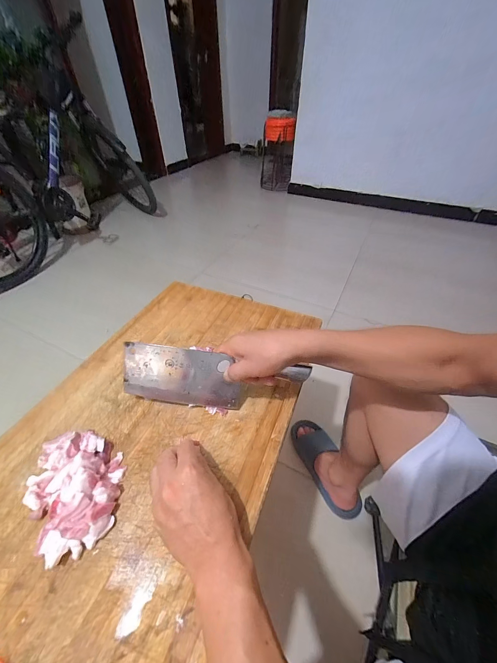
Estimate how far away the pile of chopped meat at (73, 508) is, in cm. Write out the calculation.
Edges: (78, 431), (52, 568)
Physical size: about 17.3 cm
Apparent size = sqrt((78 - 52)^2 + (568 - 431)^2) = 139 px
Focal length: about 260 px
Distance from the camera = focal length * physical size / apparent size = 260 * 17.3 / 139 = 32.4 cm
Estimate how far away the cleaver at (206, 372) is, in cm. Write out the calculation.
Edges: (124, 361), (306, 380)
Physical size: about 29.0 cm
Apparent size = sqrt((306 - 124)^2 + (380 - 361)^2) = 183 px
Distance from the camera = focal length * physical size / apparent size = 260 * 29.0 / 183 = 41.2 cm
